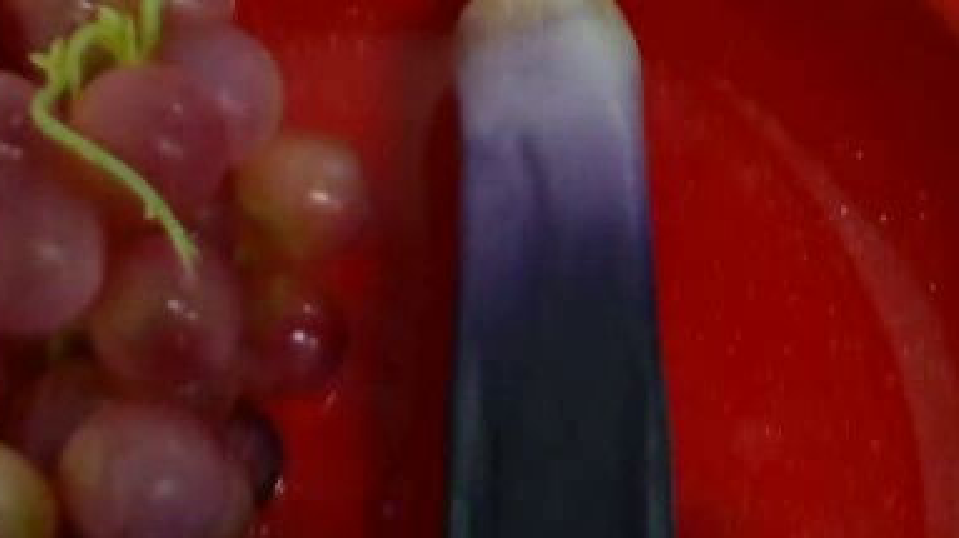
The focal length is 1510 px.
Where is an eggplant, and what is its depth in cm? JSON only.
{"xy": [549, 486], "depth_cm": 21.5}
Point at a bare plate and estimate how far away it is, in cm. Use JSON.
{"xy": [945, 364], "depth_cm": 25.7}
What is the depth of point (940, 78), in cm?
24.2
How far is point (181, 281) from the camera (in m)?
0.199
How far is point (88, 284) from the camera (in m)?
0.193
